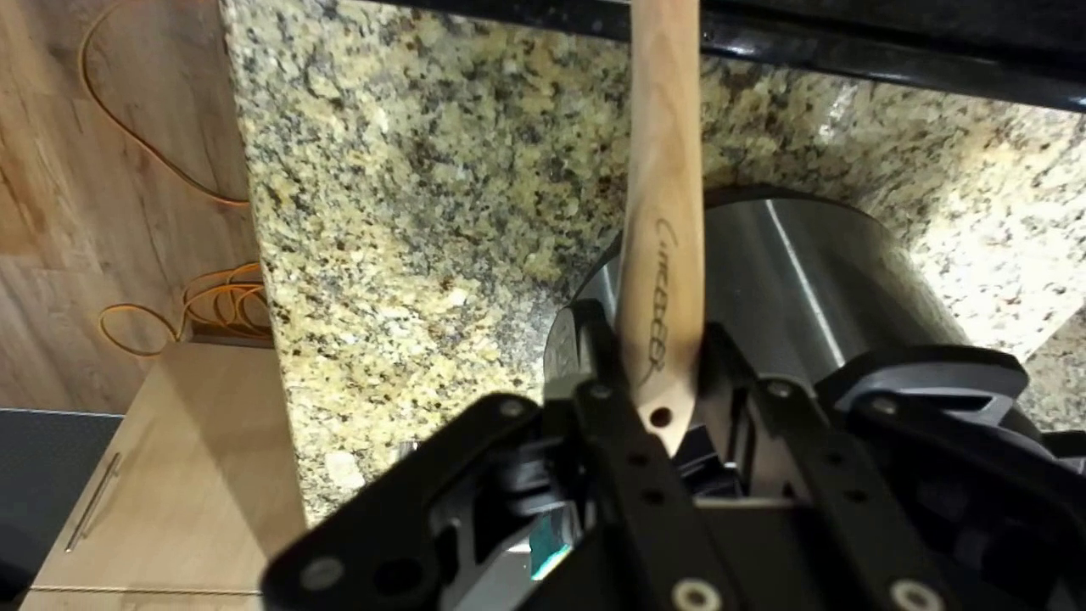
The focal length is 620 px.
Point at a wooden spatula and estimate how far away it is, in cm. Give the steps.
Location: (662, 278)
Edges: (624, 227), (702, 227)
Span in pixels = 702 - 624 = 78 px
Actual span ≈ 2.0 cm
Distance from the camera = focal length × actual span / span in pixels = 620 × 2.0 / 78 = 15.9 cm
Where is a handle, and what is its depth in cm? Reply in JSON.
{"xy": [111, 468], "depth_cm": 126.0}
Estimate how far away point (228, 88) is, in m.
1.193
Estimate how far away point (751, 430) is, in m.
0.131
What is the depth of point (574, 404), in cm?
12.4
